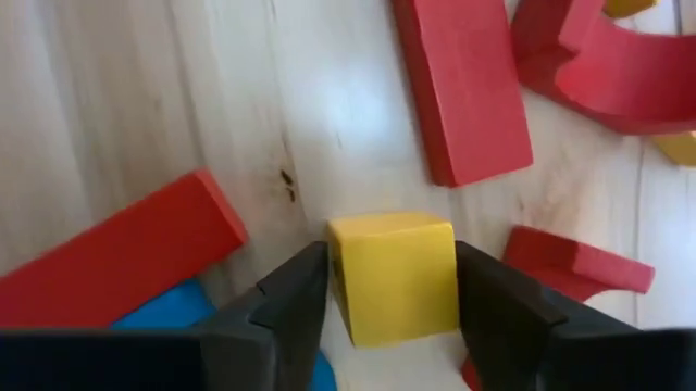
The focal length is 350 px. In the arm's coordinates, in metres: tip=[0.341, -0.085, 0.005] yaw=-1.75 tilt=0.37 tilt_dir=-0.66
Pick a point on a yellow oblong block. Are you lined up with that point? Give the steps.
Yellow oblong block: at (394, 274)
Spot straight below the gripper: (387, 256)
Offset right in the picture ≈ -0.004 m
Offset up in the picture ≈ 0.000 m
Picture right, in the arm's axes = (cos(yaw), sin(yaw)) = (cos(-1.75), sin(-1.75)) = (-0.178, -0.984)
Picture up, in the arm's axes = (-sin(yaw), cos(yaw)) = (0.984, -0.178)
Move = offset right * picture right + offset up * picture up = -0.004 * (-0.178, -0.984) + 0.000 * (0.984, -0.178) = (0.001, 0.004) m
Target = tip + move = (0.341, -0.085) + (0.001, 0.004) = (0.342, -0.081) m
Distance to move = sqrt(0.001^2 + 0.004^2) = 0.004 m
Lined up (within 0.02 m)? 0.004 < 0.02, so yes
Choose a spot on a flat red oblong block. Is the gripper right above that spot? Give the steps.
Flat red oblong block: at (461, 80)
Spot straight below the gripper: (387, 256)
Offset right in the picture ≈ 0.021 m
Offset up in the picture ≈ 0.053 m
Picture right, in the arm's axes = (cos(yaw), sin(yaw)) = (cos(-1.75), sin(-1.75)) = (-0.178, -0.984)
Picture up, in the arm's axes = (-sin(yaw), cos(yaw)) = (0.984, -0.178)
Move = offset right * picture right + offset up * picture up = 0.021 * (-0.178, -0.984) + 0.053 * (0.984, -0.178) = (0.048, -0.030) m
Target = tip + move = (0.341, -0.085) + (0.048, -0.030) = (0.389, -0.115) m
Distance to move = sqrt(0.048^2 + (-0.030)^2) = 0.057 m
Lined up (within 0.02 m)? 0.057 >= 0.02, so no
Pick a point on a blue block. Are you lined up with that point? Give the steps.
Blue block: at (162, 307)
Spot straight below the gripper: (387, 256)
Offset right in the picture ≈ -0.064 m
Offset up in the picture ≈ -0.012 m
Picture right, in the arm's axes = (cos(yaw), sin(yaw)) = (cos(-1.75), sin(-1.75)) = (-0.178, -0.984)
Picture up, in the arm's axes = (-sin(yaw), cos(yaw)) = (0.984, -0.178)
Move = offset right * picture right + offset up * picture up = -0.064 * (-0.178, -0.984) + (-0.012) * (0.984, -0.178) = (0.000, 0.065) m
Target = tip + move = (0.341, -0.085) + (0.000, 0.065) = (0.341, -0.020) m
Distance to move = sqrt(0.000^2 + 0.065^2) = 0.065 m
Lined up (within 0.02 m)? 0.065 >= 0.02, so no
